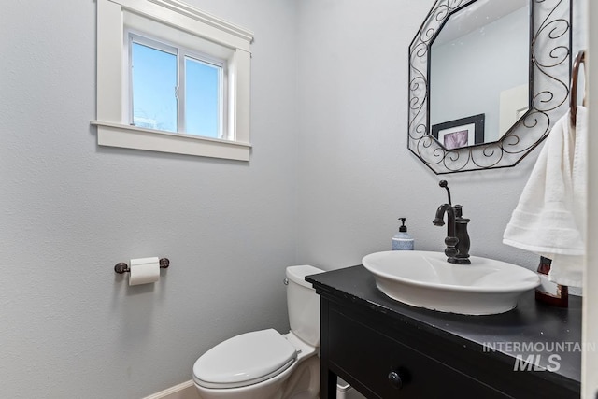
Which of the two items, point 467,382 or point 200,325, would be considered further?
point 200,325

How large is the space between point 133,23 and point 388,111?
4.49ft

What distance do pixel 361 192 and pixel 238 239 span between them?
78 cm

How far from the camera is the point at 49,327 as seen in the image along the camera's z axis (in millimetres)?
1103

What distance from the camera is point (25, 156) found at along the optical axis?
1054 mm

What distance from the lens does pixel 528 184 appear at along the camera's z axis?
609 millimetres

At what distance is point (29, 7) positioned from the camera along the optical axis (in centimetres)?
106

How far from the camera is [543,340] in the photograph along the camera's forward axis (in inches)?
20.0

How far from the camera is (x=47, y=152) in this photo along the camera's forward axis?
1092 mm

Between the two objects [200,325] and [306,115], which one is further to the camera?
[306,115]

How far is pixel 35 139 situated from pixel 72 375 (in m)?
1.02

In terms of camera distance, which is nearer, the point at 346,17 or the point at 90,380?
the point at 90,380

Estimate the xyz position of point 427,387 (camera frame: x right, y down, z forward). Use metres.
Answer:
(0.30, 0.44, 0.61)

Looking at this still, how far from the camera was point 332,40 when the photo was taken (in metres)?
1.55

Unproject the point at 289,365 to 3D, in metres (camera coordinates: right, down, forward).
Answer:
(-0.05, 0.77, 1.20)

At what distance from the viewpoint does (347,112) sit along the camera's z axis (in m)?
1.47

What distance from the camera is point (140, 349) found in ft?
4.26

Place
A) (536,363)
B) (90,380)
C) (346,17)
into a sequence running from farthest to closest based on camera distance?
(346,17) > (90,380) > (536,363)

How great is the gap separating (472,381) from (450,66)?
42.2 inches

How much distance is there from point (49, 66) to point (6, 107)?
0.23 meters

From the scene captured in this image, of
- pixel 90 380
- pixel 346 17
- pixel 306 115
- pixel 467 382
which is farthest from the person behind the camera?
pixel 306 115

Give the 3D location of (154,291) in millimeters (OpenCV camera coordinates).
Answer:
(-739, 469, 1334)

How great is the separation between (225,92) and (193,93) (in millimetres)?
191
